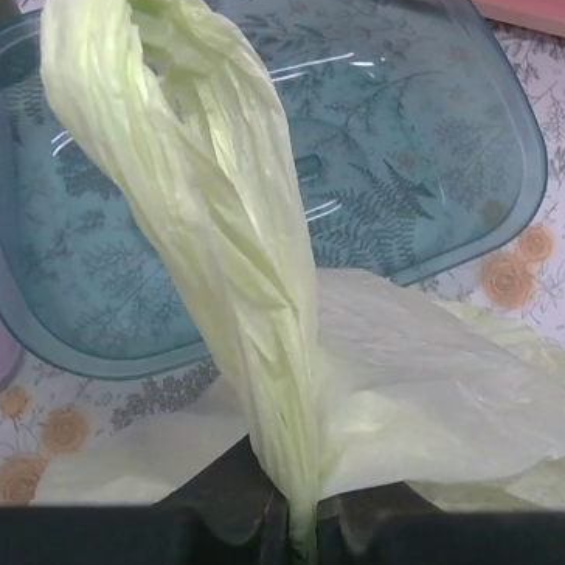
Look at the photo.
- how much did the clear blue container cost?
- can't tell from the photo
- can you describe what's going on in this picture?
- a dark gripper at the bottom edge is by a bunched-up, pale green piece of thin, crinkly plastic, with more of it spread out to the right. behind it is a see-through blue container on a white surface printed with flowers and ferns.
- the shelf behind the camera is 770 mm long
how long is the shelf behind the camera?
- 770 mm
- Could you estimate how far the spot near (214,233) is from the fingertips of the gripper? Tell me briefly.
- Close to 6.5 cm.
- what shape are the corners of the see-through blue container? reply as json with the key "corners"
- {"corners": "rounded"}
